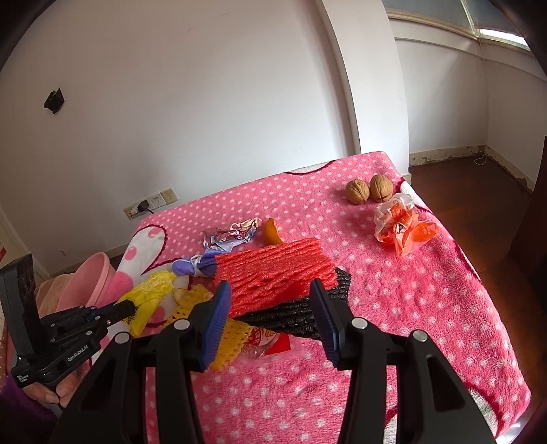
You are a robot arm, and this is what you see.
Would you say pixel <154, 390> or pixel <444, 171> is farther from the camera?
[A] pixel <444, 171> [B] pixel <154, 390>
A
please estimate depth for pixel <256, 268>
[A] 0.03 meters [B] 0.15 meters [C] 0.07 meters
B
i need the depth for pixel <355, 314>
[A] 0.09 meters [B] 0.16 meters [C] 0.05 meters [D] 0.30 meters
B
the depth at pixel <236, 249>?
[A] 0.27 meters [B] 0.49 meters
A
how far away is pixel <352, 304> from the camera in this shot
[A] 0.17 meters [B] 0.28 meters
A
